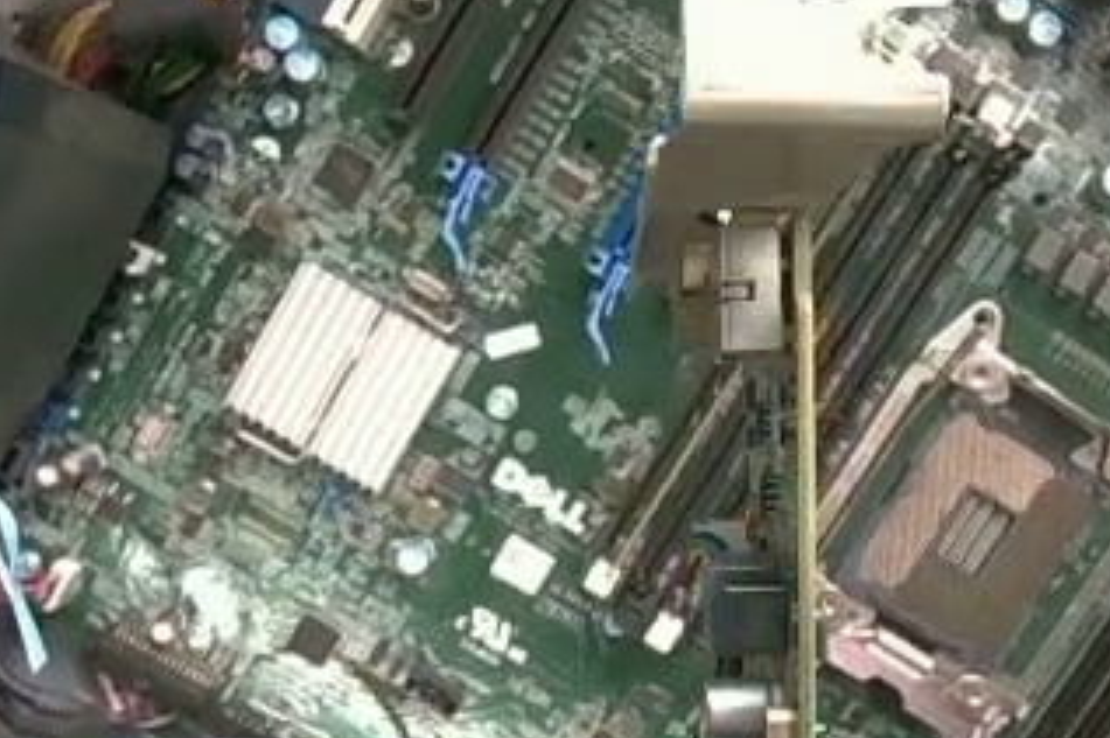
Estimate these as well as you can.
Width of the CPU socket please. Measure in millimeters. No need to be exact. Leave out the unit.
78
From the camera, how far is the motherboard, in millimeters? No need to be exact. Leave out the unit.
342
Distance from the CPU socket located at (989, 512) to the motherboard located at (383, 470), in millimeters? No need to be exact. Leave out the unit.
156
